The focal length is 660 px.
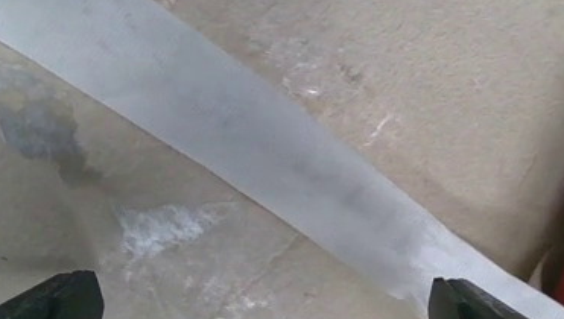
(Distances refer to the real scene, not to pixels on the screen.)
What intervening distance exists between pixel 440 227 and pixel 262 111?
0.065 m

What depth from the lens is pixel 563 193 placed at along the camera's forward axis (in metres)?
0.197

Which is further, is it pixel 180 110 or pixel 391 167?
pixel 391 167

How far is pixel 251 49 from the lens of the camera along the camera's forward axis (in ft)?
0.506

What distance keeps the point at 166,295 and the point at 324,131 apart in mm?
59

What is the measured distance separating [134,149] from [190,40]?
2.9cm

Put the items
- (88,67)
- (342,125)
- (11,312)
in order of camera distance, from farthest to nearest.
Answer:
(342,125), (88,67), (11,312)

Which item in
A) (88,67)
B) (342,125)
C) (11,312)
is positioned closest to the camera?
(11,312)

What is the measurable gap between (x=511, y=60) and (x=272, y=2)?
6.9 centimetres

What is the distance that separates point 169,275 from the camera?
0.549 feet

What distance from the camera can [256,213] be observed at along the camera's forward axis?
0.169 metres

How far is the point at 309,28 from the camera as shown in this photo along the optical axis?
157 mm

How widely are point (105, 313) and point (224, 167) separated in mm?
48

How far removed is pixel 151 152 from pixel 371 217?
63 millimetres

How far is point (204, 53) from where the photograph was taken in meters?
0.151

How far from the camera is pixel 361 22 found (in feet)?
0.524

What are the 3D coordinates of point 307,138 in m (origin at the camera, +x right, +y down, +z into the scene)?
(0.007, -0.005, 0.166)

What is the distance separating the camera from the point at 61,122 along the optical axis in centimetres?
14.7

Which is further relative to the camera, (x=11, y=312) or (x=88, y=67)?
(x=88, y=67)

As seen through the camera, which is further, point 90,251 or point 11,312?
point 90,251

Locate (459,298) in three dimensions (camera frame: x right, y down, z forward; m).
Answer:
(0.033, 0.026, 0.122)

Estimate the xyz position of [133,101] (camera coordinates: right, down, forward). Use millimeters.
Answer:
(-34, -13, 150)

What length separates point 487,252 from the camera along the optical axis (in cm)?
19.6
